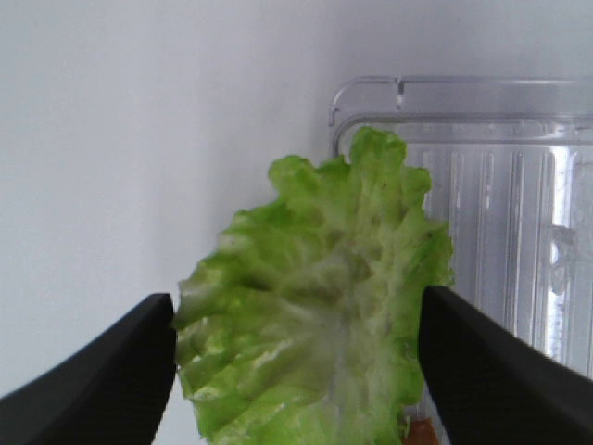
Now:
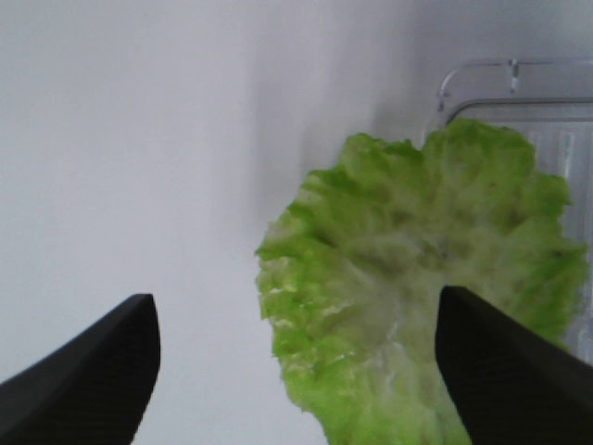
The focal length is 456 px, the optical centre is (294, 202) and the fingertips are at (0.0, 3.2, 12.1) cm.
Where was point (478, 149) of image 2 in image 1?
[372, 155]
